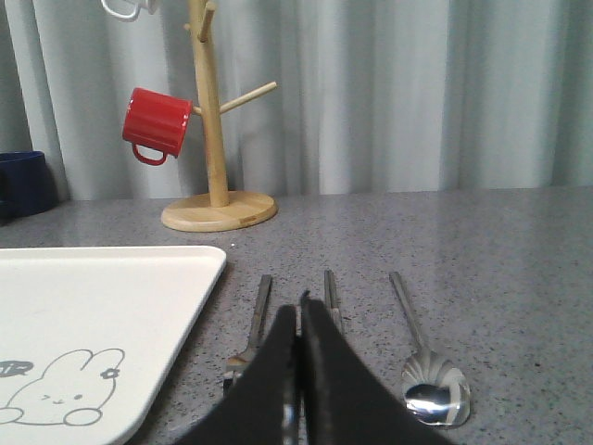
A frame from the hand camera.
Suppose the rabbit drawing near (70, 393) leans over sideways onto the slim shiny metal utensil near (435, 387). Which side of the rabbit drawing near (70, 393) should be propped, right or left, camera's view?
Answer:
Right
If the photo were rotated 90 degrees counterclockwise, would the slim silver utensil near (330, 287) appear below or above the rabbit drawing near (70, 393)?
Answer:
Above
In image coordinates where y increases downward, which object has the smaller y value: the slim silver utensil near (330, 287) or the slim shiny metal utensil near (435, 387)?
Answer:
The slim silver utensil
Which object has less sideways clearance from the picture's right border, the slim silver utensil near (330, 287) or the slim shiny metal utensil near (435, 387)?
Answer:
The slim shiny metal utensil
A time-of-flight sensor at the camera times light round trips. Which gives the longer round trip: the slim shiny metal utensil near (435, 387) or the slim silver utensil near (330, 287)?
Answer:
The slim silver utensil
